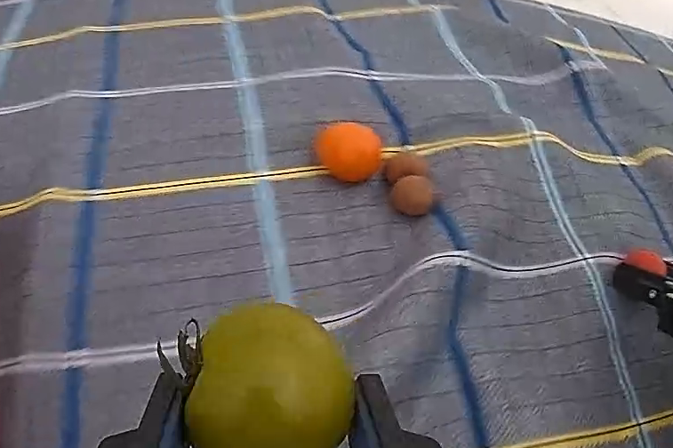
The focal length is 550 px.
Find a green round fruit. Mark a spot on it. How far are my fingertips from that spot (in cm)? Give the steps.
Where the fingertips would meet: at (269, 393), depth ~ 13.1 cm
Green round fruit: at (272, 394), depth ~ 9.6 cm
Forward = object depth - fingertip depth = 9.6 - 13.1 = -3.5 cm
Right of the fingertips ~ 0.1 cm
Down from the fingertips ~ -0.9 cm
Straight-line distance = sqrt(forward**2 + right**2 + down**2) = sqrt((-3.5)**2 + 0.1**2 + (-0.9)**2) = 3.6 cm
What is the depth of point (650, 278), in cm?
26.0
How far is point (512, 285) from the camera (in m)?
0.293
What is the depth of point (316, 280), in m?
0.288
